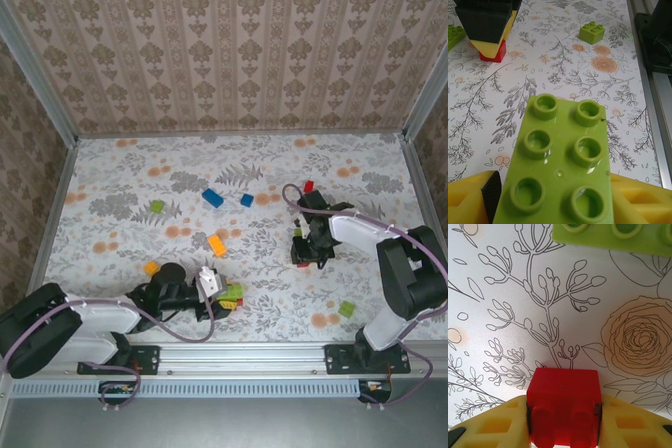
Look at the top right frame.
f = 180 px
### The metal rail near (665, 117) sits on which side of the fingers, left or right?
right

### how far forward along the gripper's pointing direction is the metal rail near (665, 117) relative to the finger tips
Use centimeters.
roughly 12.0cm

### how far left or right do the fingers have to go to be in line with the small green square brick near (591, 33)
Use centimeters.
8.2cm right

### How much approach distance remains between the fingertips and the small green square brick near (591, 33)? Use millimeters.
roughly 258mm

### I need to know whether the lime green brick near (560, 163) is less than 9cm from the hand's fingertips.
yep

